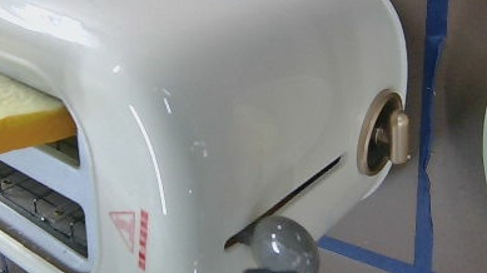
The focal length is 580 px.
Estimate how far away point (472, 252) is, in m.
0.299
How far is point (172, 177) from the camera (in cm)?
17.7
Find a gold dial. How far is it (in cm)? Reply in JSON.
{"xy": [384, 137], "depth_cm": 25.9}
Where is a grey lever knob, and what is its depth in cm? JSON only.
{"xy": [282, 248], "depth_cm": 18.2}
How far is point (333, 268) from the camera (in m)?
0.362
